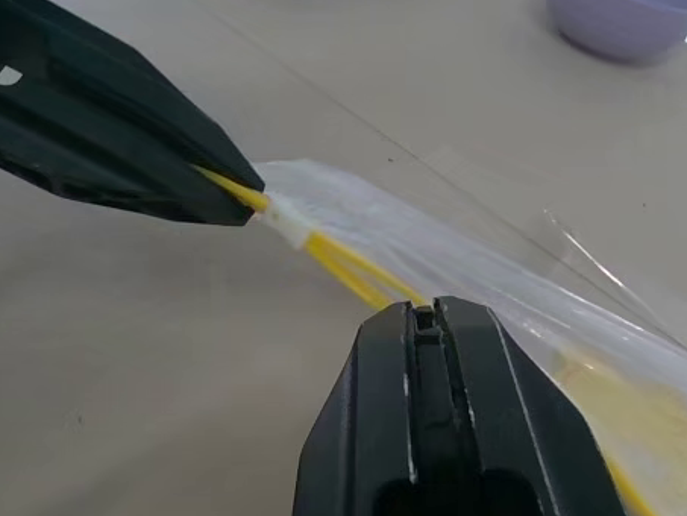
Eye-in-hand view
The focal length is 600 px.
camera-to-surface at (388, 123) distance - 0.307 m
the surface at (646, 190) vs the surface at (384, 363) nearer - the surface at (384, 363)
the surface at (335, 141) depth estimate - 0.285 m
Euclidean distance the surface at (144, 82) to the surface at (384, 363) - 0.094 m
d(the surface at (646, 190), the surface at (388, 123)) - 0.144 m
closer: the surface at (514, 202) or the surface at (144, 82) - the surface at (144, 82)
